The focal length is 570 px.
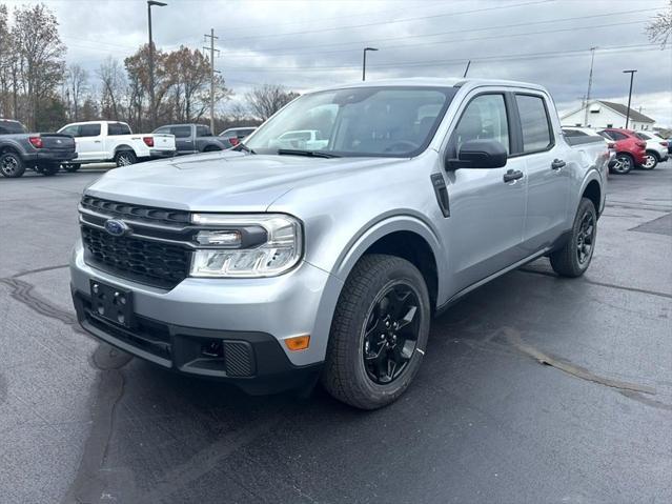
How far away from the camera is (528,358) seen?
3.88m

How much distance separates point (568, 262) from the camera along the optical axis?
224 inches

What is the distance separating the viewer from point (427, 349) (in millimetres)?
3993

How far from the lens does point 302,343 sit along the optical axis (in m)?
2.55

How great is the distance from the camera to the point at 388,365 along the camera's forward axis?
10.5ft

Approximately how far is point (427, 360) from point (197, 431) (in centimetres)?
161

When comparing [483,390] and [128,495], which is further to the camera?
[483,390]

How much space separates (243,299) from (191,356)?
15.7 inches

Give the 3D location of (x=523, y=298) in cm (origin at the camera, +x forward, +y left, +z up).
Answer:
(522, -170, -42)

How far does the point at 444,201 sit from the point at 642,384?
166 centimetres

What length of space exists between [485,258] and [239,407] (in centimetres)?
192

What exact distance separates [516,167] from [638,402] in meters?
1.80

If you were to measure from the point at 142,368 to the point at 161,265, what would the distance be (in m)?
1.23

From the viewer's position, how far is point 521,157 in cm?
439

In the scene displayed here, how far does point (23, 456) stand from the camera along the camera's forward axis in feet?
8.77

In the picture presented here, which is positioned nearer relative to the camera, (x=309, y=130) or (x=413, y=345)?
(x=413, y=345)

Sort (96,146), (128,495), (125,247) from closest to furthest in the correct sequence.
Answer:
(128,495) → (125,247) → (96,146)

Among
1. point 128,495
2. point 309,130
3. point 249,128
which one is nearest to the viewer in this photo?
point 128,495

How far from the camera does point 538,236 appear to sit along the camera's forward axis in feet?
15.5

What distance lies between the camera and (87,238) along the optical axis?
322 cm

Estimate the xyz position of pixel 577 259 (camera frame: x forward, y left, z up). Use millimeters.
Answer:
(5791, -2442, -74)

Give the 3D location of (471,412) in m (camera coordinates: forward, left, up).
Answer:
(3.13, -0.74, -0.88)
